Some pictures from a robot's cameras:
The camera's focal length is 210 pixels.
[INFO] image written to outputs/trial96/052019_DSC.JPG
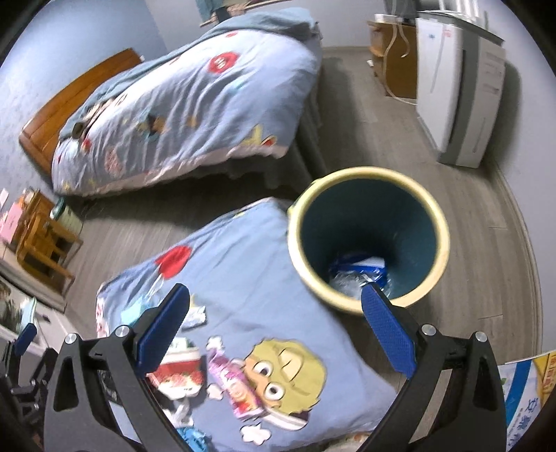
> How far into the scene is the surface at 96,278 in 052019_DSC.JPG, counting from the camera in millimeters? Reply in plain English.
About 779 mm.
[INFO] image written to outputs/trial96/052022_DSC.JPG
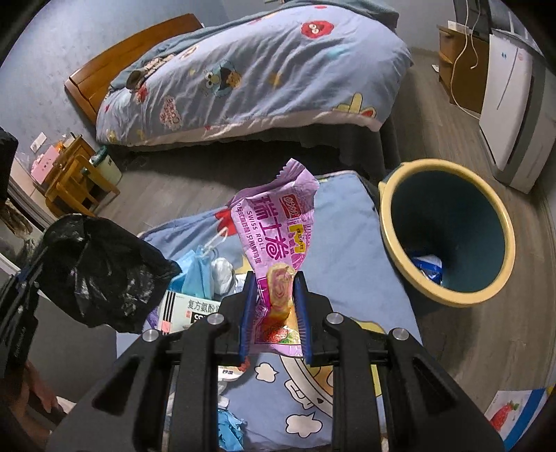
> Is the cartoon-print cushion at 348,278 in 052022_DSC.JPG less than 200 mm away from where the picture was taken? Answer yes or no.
no
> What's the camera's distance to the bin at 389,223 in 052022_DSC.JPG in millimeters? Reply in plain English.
Roughly 265 mm from the viewpoint.
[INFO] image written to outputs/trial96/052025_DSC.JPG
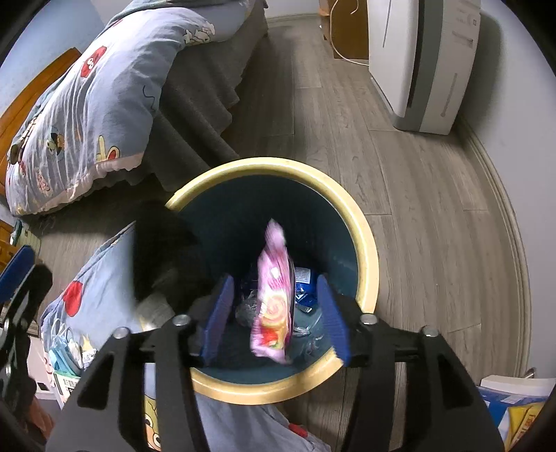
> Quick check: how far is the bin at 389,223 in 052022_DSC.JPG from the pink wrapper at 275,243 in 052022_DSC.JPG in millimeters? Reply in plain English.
I'd say 213 mm.
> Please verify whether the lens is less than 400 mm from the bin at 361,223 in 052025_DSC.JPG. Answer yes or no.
yes
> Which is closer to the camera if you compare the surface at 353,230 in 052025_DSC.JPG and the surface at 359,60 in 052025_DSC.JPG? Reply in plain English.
Should be the surface at 353,230 in 052025_DSC.JPG.
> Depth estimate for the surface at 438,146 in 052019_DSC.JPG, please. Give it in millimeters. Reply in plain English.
Around 621 mm.
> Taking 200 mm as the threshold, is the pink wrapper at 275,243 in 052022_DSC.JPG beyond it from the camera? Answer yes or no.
no
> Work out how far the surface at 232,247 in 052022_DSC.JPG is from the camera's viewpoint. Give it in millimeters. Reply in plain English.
That's 354 mm.
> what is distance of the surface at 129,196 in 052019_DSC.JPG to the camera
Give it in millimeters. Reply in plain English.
The surface at 129,196 in 052019_DSC.JPG sits about 1044 mm away.
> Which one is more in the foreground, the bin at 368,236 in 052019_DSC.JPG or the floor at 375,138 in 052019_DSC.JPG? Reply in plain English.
The bin, it seems.
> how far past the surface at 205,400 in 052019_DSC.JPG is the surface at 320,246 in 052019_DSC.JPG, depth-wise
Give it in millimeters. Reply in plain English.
By about 208 mm.
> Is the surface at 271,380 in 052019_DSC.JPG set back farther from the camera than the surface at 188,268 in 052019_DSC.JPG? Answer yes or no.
no
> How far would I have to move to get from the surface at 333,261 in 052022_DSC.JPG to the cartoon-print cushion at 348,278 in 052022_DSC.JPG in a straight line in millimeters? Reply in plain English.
Approximately 33 mm.
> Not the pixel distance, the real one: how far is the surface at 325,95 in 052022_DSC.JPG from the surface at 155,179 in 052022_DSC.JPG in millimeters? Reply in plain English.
About 1034 mm.
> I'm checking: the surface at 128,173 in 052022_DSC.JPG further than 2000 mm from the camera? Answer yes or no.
no
